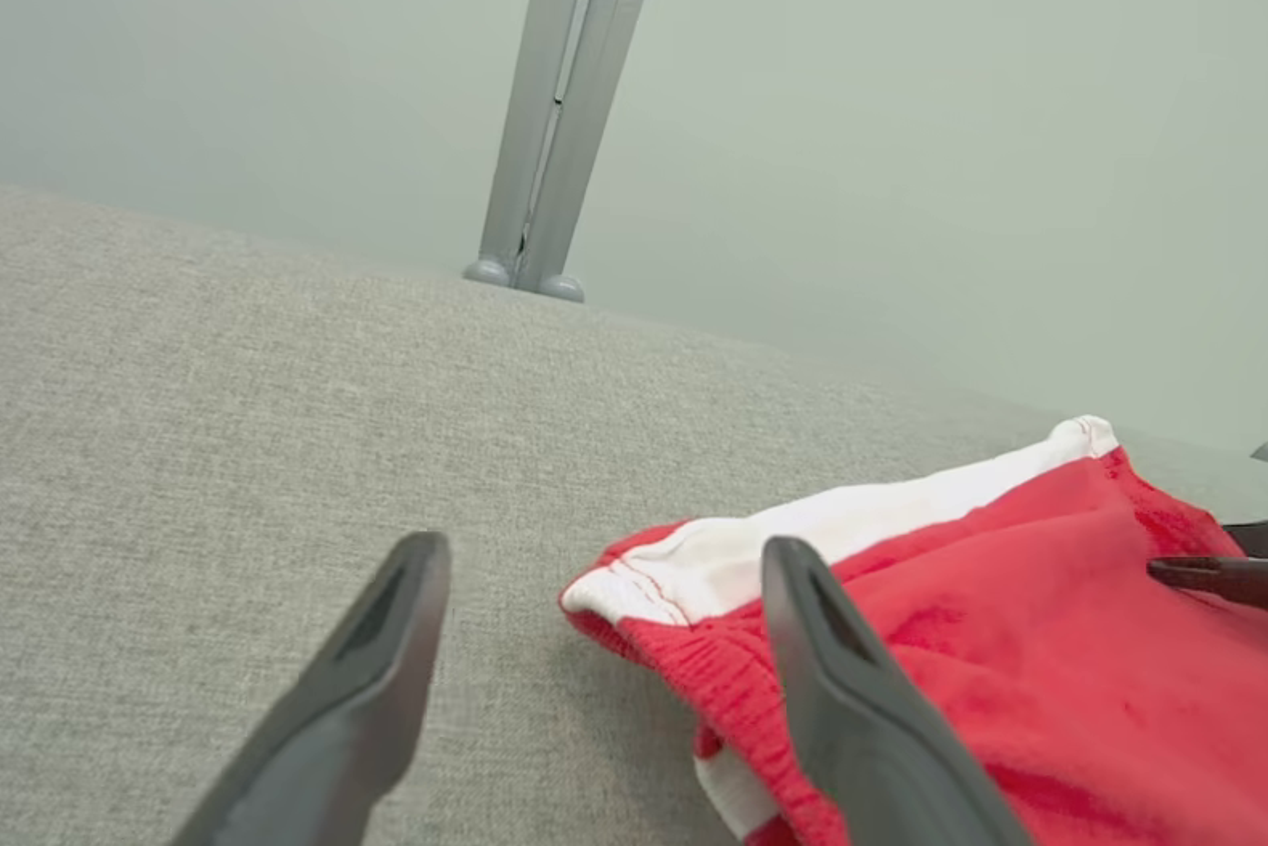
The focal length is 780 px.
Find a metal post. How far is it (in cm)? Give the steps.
Pixel: (559, 129)
Endpoints: (507, 112), (603, 132)
Span in the image = √((603 - 507)² + (132 - 112)²) = 98 px
Physical span ≈ 7.5 cm
Distance = focal length · physical span / span in the image = 780 · 7.5 / 98 = 59.7 cm
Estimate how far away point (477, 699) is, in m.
0.170
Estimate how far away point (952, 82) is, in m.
0.618
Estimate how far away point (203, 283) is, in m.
0.269
